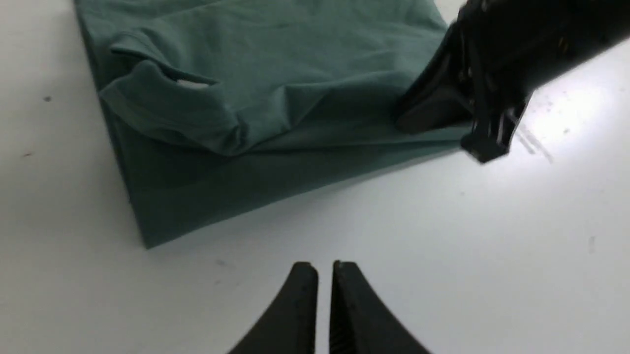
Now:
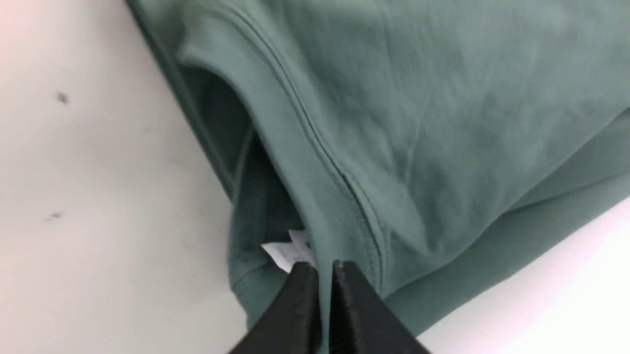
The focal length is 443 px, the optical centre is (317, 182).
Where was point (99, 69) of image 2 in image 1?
[68, 87]
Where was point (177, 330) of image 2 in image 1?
[94, 227]
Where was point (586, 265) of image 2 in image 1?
[369, 211]
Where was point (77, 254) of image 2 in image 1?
[39, 179]
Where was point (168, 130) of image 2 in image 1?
[103, 119]
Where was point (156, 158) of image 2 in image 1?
[94, 132]
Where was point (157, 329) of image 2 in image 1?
[81, 225]
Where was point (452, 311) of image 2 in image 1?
[274, 224]
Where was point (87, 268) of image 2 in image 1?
[43, 187]
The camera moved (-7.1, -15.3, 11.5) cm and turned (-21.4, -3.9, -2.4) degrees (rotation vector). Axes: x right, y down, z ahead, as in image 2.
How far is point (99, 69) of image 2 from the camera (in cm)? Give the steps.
Match in image 1: (68, 87)
Lens distortion: small
Without the rotation = (68, 87) rotated by (21.4, 3.9, 2.4) degrees = (76, -115)
Disparity in y = -115 - 69 = -184 px
Pixels from centre = -115 - 182 = -297 px
Depth = (focal length * move down - pixels from centre * move ahead) / disparity = (443 * (-15.3) - (-297) * 11.5) / (-184) = (-6777.9 - (-3415.5)) / (-184) = -3362.4 / (-184) = 18.3 cm
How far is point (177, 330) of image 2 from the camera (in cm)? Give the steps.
Match in image 1: (94, 227)
Lens distortion: small
Without the rotation = (94, 227) rotated by (21.4, 3.9, 2.4) degrees = (125, 51)
Disparity in y = 51 - 330 = -279 px
Pixels from centre = 51 - 182 = -131 px
Depth = (focal length * move down - pixels from centre * move ahead) / disparity = (443 * (-15.3) - (-131) * 11.5) / (-279) = (-6777.9 - (-1506.5)) / (-279) = -5271.4 / (-279) = 18.9 cm
